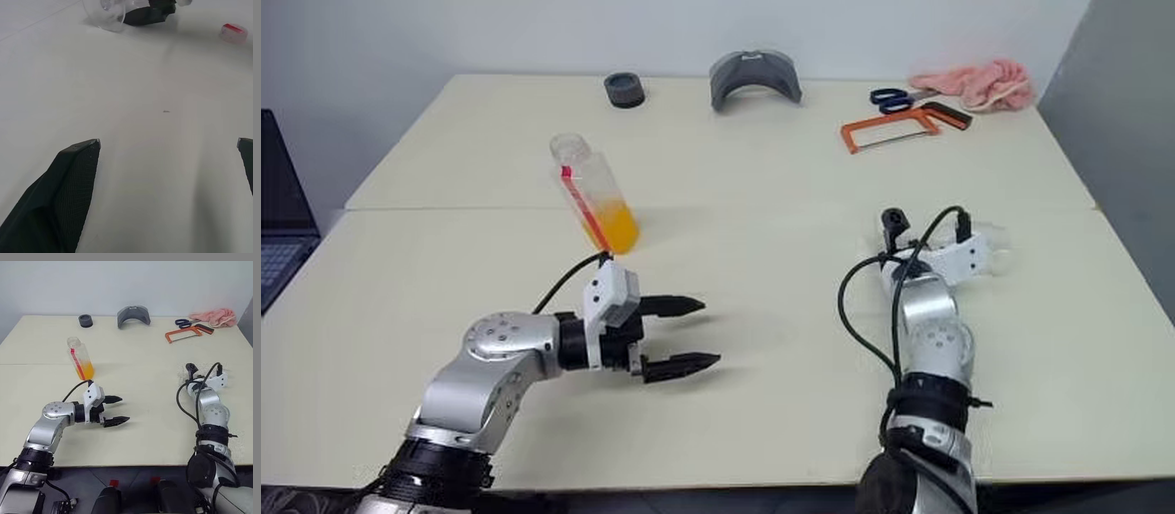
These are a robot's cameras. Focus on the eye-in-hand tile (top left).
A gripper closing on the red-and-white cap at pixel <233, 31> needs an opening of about 40mm.
